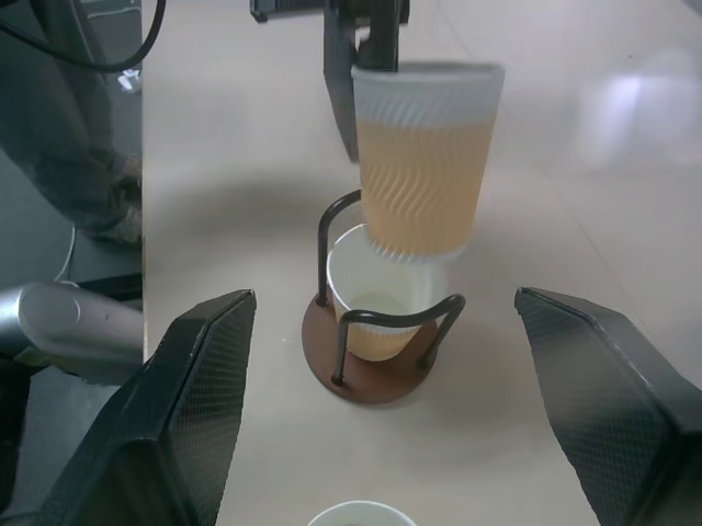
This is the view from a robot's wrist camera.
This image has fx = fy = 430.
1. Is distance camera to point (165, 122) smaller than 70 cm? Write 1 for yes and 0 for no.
1
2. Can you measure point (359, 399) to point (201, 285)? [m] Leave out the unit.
0.152
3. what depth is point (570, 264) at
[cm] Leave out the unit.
37.1
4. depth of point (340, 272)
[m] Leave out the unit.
0.282
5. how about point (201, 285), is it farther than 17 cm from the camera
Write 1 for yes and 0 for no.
1
